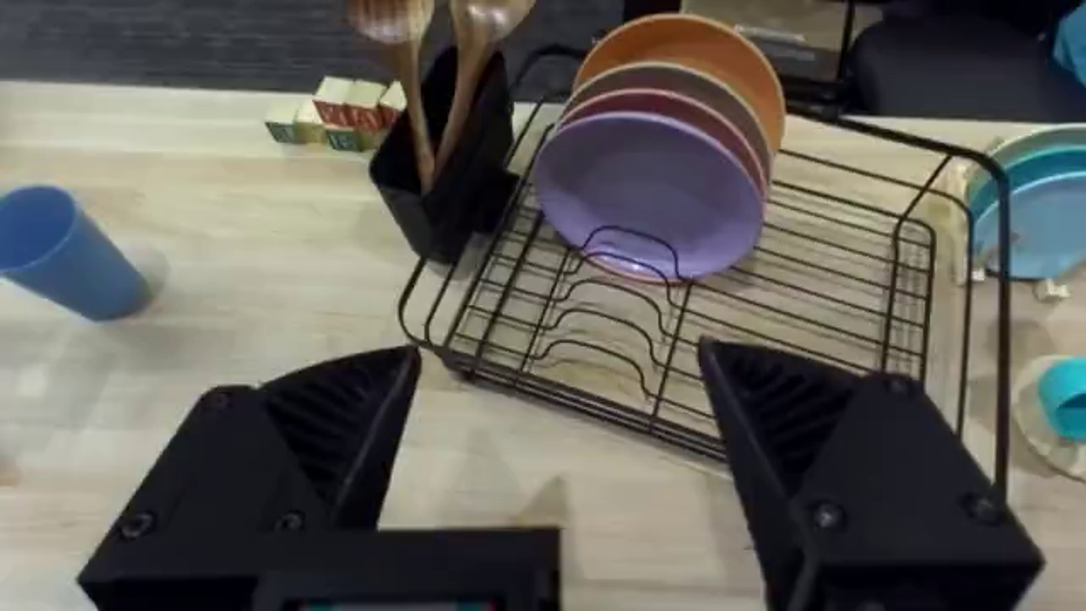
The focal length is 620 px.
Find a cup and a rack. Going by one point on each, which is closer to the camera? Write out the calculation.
Cup: pixel (65, 253), depth: about 45.0 cm
Rack: pixel (715, 323), depth: about 52.8 cm
Comparison: 45.0 < 52.8
Closer: cup
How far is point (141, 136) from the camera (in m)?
0.629
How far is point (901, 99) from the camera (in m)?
1.225
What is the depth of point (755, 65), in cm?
46.1
